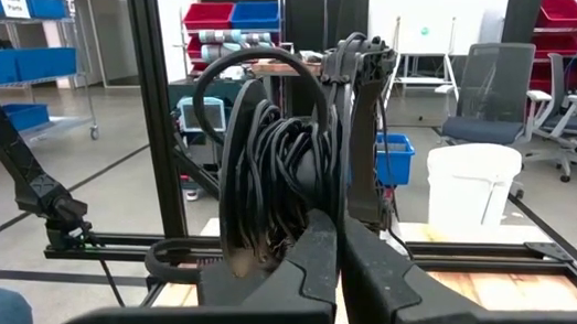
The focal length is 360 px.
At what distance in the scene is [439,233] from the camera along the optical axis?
0.765 metres

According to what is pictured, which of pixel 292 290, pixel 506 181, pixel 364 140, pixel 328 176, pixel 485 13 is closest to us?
pixel 292 290

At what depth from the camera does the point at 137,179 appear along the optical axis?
312.6cm

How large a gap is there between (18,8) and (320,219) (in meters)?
4.303

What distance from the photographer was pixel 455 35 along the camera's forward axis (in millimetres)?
4424

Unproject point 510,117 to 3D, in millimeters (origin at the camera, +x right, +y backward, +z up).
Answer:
(1662, -2590, 334)

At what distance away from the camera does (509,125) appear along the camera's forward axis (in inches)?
97.96

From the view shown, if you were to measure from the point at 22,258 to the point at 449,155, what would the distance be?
244.2 centimetres

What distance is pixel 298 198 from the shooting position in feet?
0.392

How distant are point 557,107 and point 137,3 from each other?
11.606 ft

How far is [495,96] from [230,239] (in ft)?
10.068

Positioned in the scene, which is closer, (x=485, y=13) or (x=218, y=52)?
(x=218, y=52)

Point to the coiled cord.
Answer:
(275, 180)

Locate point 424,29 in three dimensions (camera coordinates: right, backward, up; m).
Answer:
(1.727, -4.479, 1.687)

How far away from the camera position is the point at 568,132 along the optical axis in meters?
2.996

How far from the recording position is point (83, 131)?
4.660 meters

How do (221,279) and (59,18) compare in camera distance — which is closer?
(221,279)

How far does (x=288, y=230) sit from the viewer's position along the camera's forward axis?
0.396 feet
